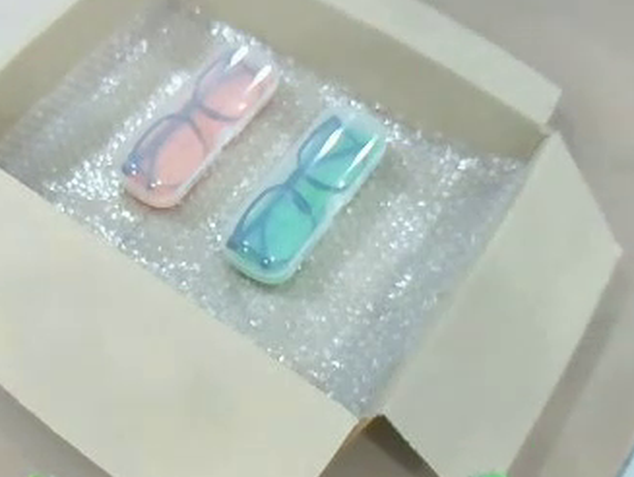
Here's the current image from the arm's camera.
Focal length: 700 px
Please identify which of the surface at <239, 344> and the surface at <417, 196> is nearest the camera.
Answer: The surface at <239, 344>.
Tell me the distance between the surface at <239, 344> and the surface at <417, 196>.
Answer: About 22.2 centimeters.
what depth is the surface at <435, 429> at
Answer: About 40.4 centimeters.
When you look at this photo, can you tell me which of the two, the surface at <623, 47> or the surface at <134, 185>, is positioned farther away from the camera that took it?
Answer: The surface at <623, 47>.
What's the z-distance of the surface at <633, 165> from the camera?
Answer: About 61.6 centimeters.
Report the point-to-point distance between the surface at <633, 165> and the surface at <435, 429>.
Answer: About 36.0 centimeters.
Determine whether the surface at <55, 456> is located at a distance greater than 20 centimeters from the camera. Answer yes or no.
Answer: Yes.
